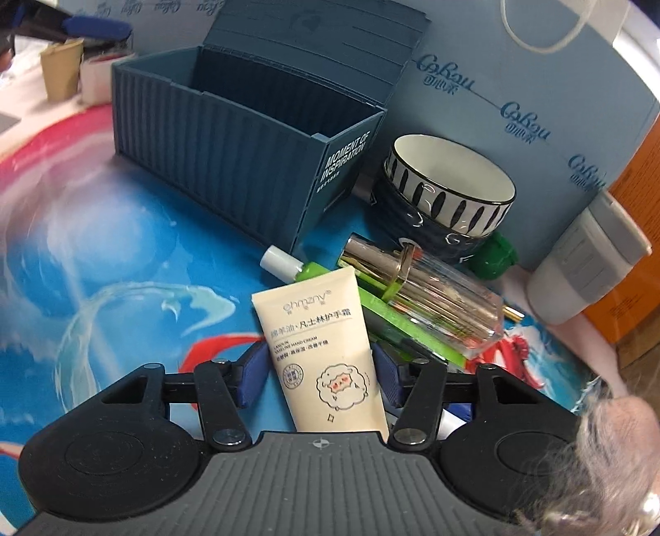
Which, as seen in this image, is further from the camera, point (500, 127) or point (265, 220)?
point (500, 127)

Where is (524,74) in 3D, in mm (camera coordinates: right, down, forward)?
(180, -175, 180)

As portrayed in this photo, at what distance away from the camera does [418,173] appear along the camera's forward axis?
195 mm

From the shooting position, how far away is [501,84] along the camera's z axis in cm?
19.7

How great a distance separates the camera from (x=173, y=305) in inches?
6.73

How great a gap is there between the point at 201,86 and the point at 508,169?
325mm

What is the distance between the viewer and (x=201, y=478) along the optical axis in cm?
4.3

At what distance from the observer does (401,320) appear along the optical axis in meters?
0.195

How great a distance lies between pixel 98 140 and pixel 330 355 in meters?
0.328

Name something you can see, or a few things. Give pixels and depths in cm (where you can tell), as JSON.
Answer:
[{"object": "colourful mat", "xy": [124, 268], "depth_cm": 17.5}, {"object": "cream hand-cream tube", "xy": [320, 346], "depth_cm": 12.7}, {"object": "striped bowl", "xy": [450, 186]}]

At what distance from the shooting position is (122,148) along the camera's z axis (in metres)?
0.234

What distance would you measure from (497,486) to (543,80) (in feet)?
0.983

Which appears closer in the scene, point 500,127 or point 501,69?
point 501,69

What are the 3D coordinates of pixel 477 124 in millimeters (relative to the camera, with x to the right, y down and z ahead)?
(147, -138, 233)

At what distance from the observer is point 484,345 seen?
19.0cm

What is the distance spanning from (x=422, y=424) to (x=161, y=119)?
0.782 feet

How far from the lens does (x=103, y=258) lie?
0.175 metres

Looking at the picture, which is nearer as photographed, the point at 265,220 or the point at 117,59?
the point at 265,220
